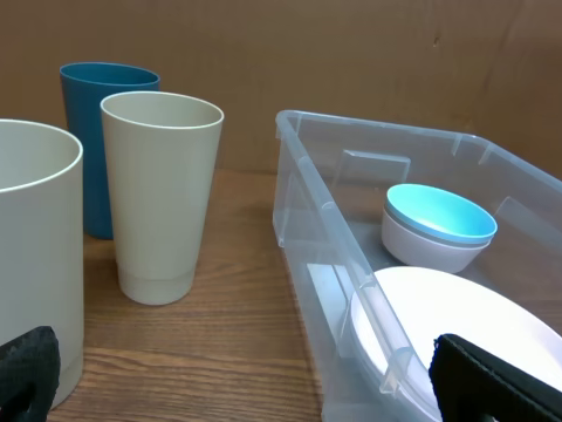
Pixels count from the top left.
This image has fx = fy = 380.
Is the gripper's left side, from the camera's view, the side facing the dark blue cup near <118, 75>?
Yes.

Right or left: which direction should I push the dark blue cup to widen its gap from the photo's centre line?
Left.

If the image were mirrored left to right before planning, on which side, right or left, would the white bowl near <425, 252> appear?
Left.

